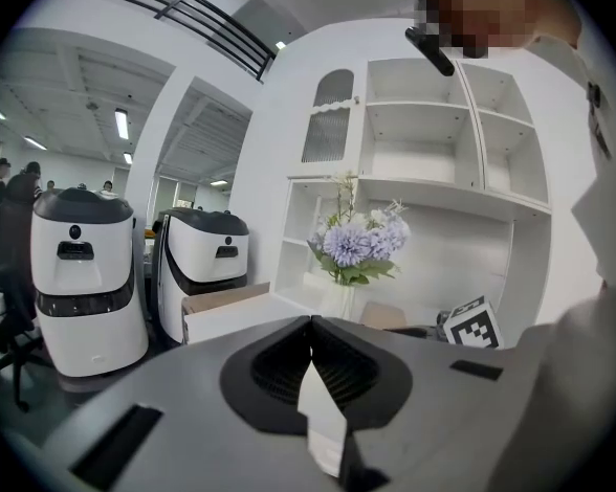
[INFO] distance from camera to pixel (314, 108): 56.7 cm
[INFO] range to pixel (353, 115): 48.5 cm
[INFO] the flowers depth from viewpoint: 20.1 cm
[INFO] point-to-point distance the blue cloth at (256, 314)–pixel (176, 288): no blue cloth in this image
